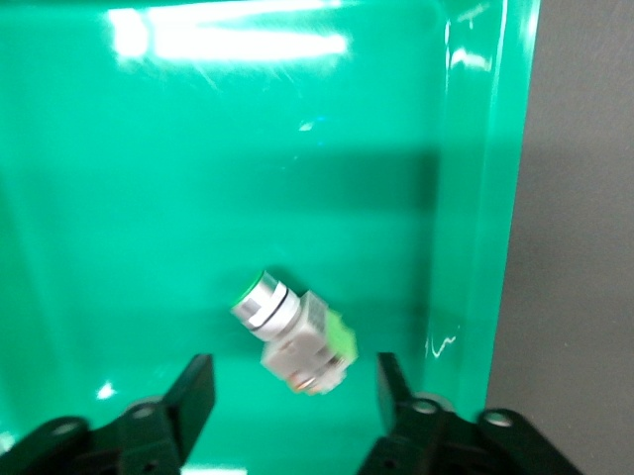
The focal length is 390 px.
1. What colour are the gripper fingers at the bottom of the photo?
Black
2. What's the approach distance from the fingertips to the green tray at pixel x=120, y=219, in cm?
4 cm
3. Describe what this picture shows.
A small silver, white and green part lies in a shiny green tray on a grey surface, with two black gripper fingers reaching in from the bottom.
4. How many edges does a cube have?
Twelve
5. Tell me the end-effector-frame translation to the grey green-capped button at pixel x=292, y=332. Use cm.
0 cm to the left, then 2 cm up, then 2 cm forward
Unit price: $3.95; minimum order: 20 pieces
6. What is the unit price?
The unit price is $3.95.
